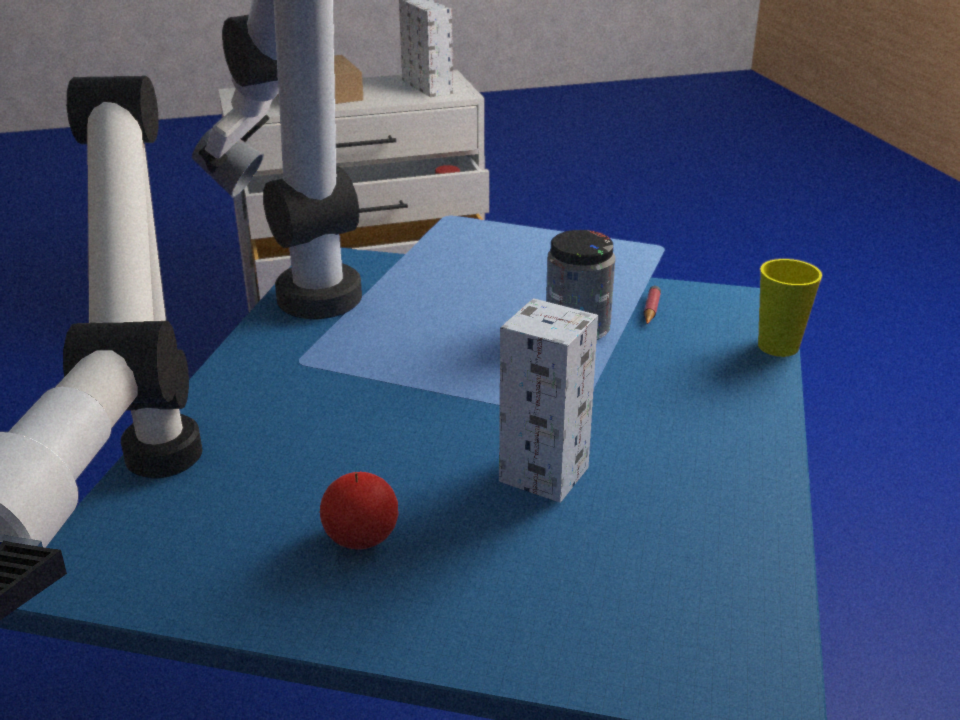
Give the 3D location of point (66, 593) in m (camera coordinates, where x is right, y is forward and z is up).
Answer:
(-0.381, 0.941, -0.215)

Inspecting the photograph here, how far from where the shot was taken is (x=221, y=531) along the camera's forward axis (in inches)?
39.93

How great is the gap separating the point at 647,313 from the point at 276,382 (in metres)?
0.498

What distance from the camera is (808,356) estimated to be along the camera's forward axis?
271.8 centimetres

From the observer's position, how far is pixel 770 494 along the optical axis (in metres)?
1.061

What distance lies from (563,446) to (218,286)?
2266 mm

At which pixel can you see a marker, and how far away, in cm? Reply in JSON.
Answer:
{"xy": [652, 303], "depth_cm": 138.9}

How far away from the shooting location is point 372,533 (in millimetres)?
958

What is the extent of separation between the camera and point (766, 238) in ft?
11.044

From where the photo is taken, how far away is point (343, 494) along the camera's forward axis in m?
0.959

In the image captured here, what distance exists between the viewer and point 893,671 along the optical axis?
70.67 inches

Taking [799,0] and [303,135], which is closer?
[303,135]

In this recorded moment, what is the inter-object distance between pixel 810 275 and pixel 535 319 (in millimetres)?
466

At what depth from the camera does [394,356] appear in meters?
1.302

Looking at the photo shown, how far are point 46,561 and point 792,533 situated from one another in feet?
2.300

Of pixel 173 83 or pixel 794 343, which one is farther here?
pixel 173 83

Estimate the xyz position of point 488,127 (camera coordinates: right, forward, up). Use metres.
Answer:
(0.036, 4.353, 0.991)

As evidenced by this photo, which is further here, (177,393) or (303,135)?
(303,135)

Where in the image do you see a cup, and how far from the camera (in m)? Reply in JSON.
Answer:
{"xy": [785, 304], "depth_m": 1.253}
